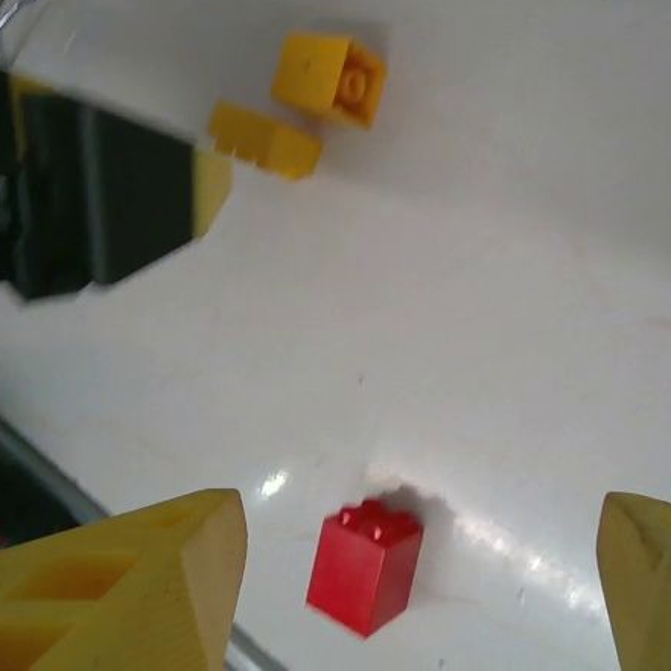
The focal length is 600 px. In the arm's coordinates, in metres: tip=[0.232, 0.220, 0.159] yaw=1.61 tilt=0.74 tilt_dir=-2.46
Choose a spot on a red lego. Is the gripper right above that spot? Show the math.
Red lego: at (367, 553)
Going straight down, the gripper lands at: (610, 433)
Gap right in the picture ≈ -0.088 m
Gap up in the picture ≈ -0.049 m
Picture right, in the arm's axes = (cos(yaw), sin(yaw)) = (cos(1.61), sin(1.61)) = (-0.039, 0.999)
Picture up, in the arm's axes = (-sin(yaw), cos(yaw)) = (-0.999, -0.039)
Move = gap right · picture right + gap up · picture up = -0.088 · (-0.039, 0.999) + (-0.049) · (-0.999, -0.039) = (0.052, -0.086) m
New position = tip + move = (0.232, 0.220) + (0.052, -0.086) = (0.284, 0.134) m
Distance to move = √(0.052² + (-0.086)²) = 0.100 m
Lined up (within 0.02 m)? 0.100 ≥ 0.02, so no
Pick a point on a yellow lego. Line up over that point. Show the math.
Yellow lego: at (327, 76)
Going straight down, the gripper lands at: (610, 433)
Gap right in the picture ≈ -0.109 m
Gap up in the picture ≈ 0.151 m
Picture right, in the arm's axes = (cos(yaw), sin(yaw)) = (cos(1.61), sin(1.61)) = (-0.039, 0.999)
Picture up, in the arm's axes = (-sin(yaw), cos(yaw)) = (-0.999, -0.039)
Move = gap right · picture right + gap up · picture up = -0.109 · (-0.039, 0.999) + 0.151 · (-0.999, -0.039) = (-0.147, -0.115) m
New position = tip + move = (0.232, 0.220) + (-0.147, -0.115) = (0.085, 0.105) m
Distance to move = √((-0.147)² + (-0.115)²) = 0.187 m
Lined up before moving (within 0.02 m)? 0.187 ≥ 0.02, so no
